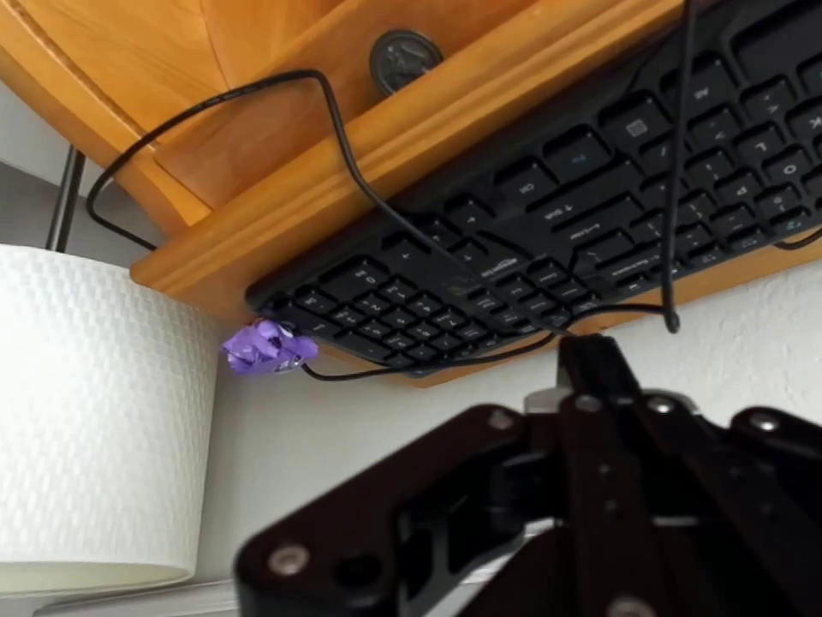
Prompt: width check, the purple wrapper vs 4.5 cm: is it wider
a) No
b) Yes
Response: a

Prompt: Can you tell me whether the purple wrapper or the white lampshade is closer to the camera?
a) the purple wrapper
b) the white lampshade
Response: a

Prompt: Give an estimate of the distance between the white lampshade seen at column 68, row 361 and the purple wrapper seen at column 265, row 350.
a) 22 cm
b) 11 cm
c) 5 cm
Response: a

